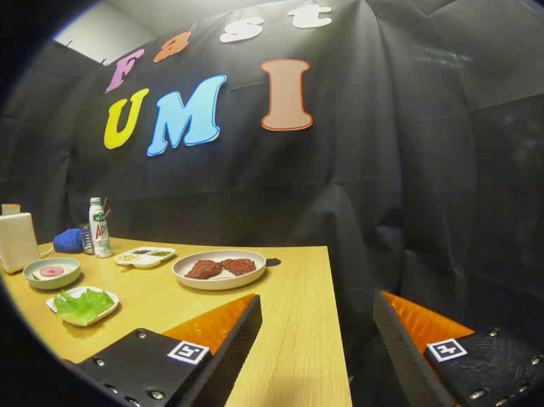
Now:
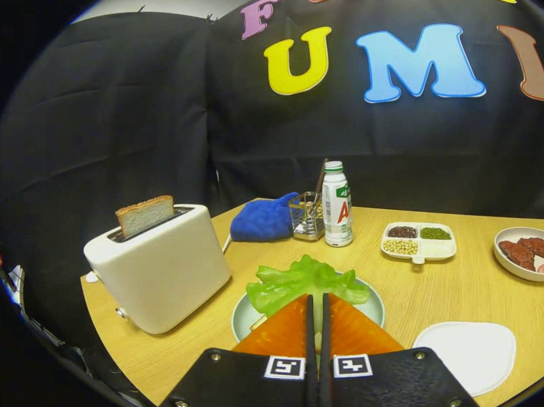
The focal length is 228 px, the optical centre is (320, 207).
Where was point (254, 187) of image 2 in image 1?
hidden
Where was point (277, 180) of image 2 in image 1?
hidden
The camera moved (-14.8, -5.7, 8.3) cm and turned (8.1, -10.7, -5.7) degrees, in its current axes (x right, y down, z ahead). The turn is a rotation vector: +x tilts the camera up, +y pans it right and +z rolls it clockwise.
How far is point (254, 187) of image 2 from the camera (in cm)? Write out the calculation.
Same point in image 1: hidden, so can't triangulate
Depth by eye ≈ 96.4 cm
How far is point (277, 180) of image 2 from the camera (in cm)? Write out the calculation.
Same point in image 1: hidden, so can't triangulate
Depth by eye ≈ 88.2 cm
